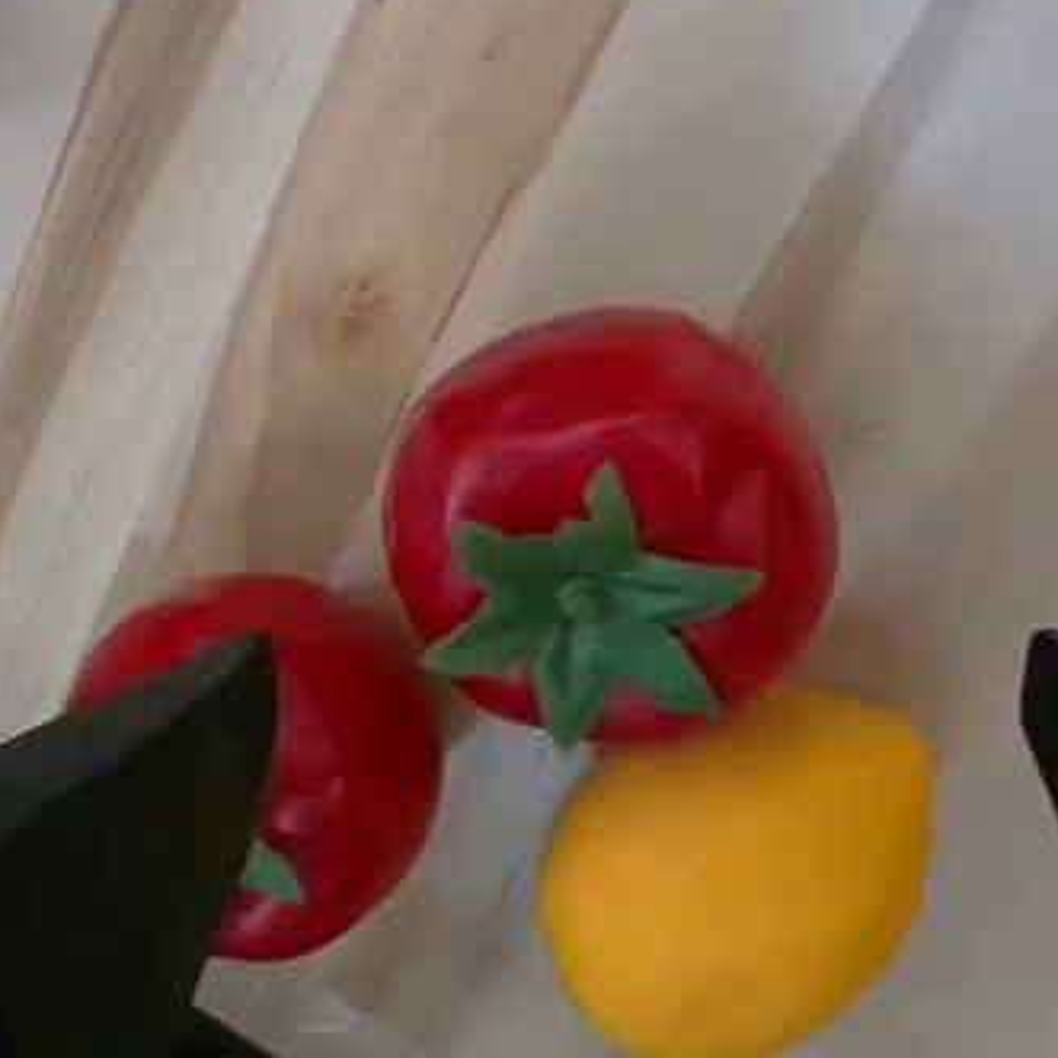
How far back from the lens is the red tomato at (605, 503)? 13.5 centimetres.
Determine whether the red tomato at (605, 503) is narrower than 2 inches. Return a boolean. false
